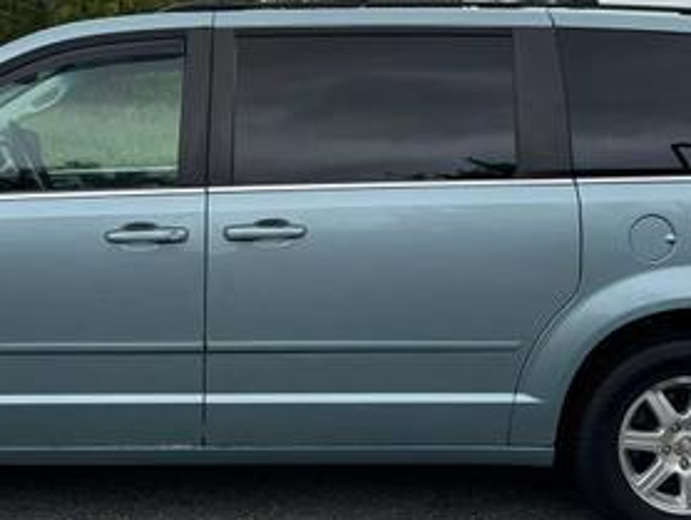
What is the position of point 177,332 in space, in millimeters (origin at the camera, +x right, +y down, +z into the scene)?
(-557, 238, 3791)

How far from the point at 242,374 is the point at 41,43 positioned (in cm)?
135

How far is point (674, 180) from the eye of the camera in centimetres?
396

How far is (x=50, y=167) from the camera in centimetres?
384

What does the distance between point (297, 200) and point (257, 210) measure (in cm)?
14

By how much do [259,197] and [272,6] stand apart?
2.47ft

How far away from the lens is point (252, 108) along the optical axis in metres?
3.90

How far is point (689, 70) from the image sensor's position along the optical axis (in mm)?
4096

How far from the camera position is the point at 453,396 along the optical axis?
3927mm

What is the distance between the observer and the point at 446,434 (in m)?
3.97

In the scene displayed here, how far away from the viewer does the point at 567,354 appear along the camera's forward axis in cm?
392

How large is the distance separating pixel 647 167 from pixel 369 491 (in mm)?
1602

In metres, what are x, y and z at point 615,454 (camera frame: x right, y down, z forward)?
(0.90, 0.65, 4.02)

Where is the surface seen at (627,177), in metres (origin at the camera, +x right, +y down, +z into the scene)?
(0.94, -0.28, 3.96)

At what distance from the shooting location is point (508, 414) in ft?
13.0

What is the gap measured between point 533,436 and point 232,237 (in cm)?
123

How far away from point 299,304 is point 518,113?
1.00 m

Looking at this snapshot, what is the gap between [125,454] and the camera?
3898mm
